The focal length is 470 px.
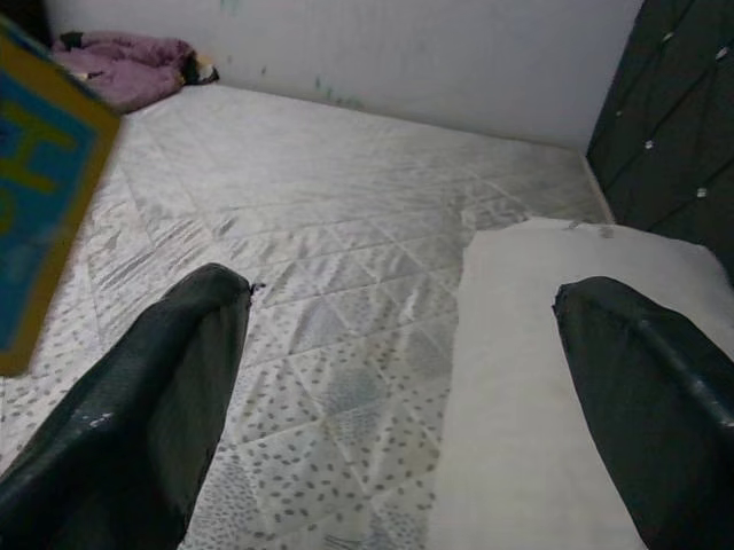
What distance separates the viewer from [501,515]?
33.8 cm

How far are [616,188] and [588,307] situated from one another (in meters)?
1.10

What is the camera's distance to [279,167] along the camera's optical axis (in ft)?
3.49

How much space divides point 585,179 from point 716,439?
50.49 inches

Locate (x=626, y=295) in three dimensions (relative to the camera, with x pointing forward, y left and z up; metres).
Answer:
(0.085, -0.048, -0.004)

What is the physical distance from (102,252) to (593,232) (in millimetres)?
731

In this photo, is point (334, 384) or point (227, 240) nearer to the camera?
point (334, 384)

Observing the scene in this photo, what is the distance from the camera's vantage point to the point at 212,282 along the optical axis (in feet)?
0.29

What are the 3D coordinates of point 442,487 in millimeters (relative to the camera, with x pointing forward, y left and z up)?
(398, -64, -185)

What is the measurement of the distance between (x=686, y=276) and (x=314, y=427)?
1.509 ft

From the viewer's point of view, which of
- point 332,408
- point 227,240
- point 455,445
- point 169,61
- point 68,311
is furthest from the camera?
point 169,61

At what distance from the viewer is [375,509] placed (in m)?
0.44

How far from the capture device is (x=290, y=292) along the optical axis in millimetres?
698

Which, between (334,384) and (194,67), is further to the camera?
(194,67)

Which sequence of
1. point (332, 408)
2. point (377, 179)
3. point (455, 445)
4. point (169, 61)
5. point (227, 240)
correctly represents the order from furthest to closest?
1. point (169, 61)
2. point (377, 179)
3. point (227, 240)
4. point (332, 408)
5. point (455, 445)

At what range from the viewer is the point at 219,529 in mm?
412

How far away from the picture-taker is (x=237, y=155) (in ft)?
3.59

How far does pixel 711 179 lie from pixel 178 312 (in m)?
0.83

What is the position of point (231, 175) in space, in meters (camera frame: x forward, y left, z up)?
(1.003, 0.292, 0.205)

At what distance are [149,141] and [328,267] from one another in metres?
0.65

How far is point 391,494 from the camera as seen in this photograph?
0.46 metres

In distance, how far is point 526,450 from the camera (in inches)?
14.42
